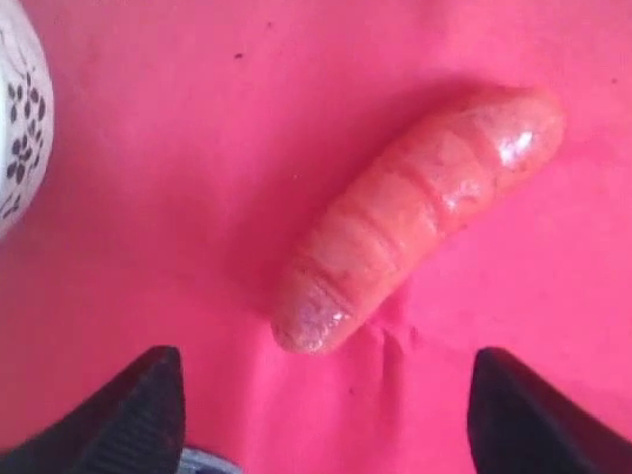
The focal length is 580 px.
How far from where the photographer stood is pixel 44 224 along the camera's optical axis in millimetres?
194

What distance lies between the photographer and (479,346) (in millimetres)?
167

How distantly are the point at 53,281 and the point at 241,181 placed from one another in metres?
0.076

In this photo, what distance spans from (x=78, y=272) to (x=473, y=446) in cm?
13.8

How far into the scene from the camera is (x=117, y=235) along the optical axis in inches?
7.41

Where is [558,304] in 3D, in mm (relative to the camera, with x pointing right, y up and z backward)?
(67, -18, -160)

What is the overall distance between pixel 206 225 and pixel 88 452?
0.107 metres

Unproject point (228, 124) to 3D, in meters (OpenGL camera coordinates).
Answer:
(-0.026, 0.034, -0.172)

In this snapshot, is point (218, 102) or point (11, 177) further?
point (218, 102)

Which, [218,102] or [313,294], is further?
[218,102]

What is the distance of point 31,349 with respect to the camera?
0.205m

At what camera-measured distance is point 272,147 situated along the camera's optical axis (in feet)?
0.559

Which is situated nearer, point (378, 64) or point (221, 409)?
point (378, 64)

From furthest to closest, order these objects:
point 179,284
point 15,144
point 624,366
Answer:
point 179,284 > point 624,366 > point 15,144

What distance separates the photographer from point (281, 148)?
170mm

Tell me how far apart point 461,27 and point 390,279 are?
0.224 feet

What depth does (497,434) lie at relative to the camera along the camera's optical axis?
4.08 inches

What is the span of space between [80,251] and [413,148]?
4.55 inches

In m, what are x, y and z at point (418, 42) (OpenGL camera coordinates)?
(0.027, 0.052, -0.154)

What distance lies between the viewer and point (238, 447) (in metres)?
0.192

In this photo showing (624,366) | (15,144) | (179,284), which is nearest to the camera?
(15,144)

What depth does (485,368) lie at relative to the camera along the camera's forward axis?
0.357 feet

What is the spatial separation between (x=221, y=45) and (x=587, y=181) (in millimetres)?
108
